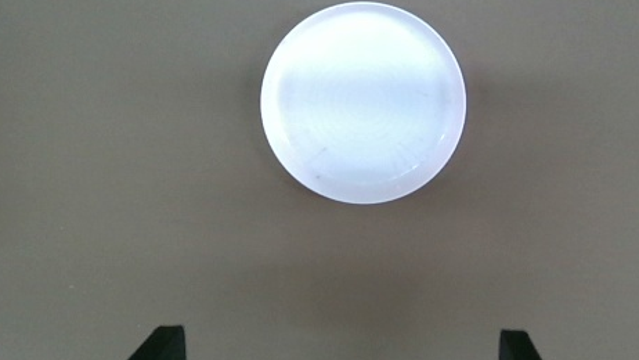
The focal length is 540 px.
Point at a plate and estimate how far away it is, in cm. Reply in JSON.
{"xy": [361, 83], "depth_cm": 48.8}
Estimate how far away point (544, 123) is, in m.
0.507
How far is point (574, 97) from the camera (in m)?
0.501
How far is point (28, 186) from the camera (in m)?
0.512
